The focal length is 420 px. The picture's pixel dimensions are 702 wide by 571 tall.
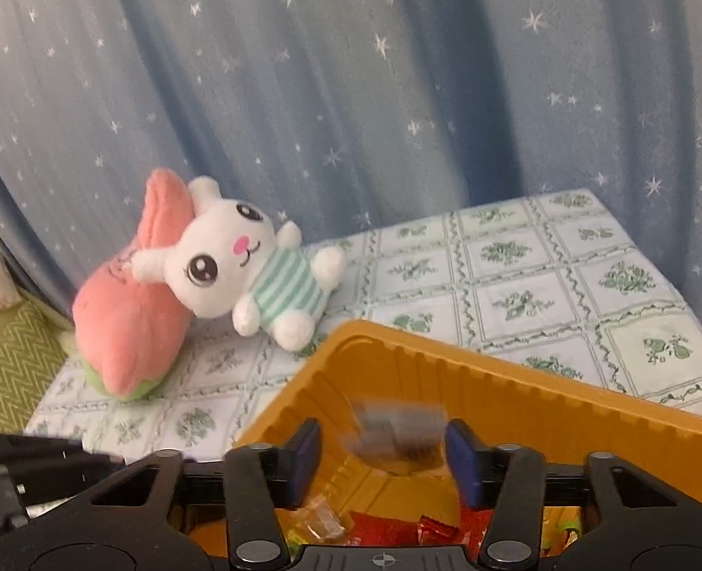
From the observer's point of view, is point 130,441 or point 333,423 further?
point 130,441

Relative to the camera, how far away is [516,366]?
217 millimetres

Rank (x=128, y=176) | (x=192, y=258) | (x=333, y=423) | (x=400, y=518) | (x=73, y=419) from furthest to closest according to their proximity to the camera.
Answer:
(x=128, y=176)
(x=73, y=419)
(x=192, y=258)
(x=333, y=423)
(x=400, y=518)

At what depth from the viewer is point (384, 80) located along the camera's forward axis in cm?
44.5

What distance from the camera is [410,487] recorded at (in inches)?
9.74

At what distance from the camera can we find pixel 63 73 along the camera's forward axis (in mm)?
627

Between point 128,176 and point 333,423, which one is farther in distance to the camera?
point 128,176

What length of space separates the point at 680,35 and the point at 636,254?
320 mm

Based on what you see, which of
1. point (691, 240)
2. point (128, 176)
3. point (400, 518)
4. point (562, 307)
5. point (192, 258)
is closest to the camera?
point (400, 518)

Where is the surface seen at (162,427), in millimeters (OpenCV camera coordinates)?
(-187, 134, 376)

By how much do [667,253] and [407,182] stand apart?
1.378 ft

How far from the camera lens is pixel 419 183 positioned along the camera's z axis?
1.688 ft

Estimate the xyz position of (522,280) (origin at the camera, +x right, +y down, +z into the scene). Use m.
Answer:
(0.157, -0.006, 0.373)

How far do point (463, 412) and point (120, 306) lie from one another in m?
0.323

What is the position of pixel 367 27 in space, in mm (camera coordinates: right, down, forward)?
(12, -283, 407)

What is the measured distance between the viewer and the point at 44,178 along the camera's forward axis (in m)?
0.885

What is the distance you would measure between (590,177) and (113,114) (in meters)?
0.800

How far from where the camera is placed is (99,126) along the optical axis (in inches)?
27.17

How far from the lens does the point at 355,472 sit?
10.57 inches

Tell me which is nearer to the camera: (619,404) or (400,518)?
(619,404)

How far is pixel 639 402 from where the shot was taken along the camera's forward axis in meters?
0.169

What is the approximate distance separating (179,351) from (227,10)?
1.531ft

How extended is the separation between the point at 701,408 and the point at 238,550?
0.287 m
